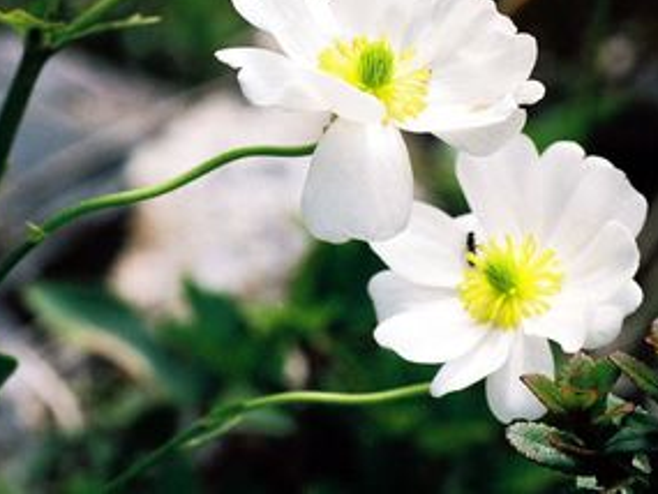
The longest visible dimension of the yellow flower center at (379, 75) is 0.021 meters.
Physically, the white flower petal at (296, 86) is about 0.031 meters in length.
